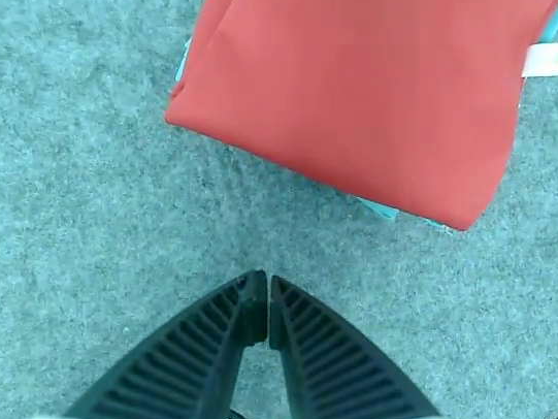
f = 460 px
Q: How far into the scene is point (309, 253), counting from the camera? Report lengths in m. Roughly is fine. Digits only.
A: 0.26
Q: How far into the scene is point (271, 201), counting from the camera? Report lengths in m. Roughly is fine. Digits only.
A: 0.26
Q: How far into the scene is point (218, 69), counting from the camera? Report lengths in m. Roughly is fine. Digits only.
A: 0.20
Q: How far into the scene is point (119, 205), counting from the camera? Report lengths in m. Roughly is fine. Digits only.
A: 0.25
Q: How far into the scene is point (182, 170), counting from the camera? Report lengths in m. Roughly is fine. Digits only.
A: 0.26
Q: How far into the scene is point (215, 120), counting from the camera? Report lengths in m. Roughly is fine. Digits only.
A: 0.20
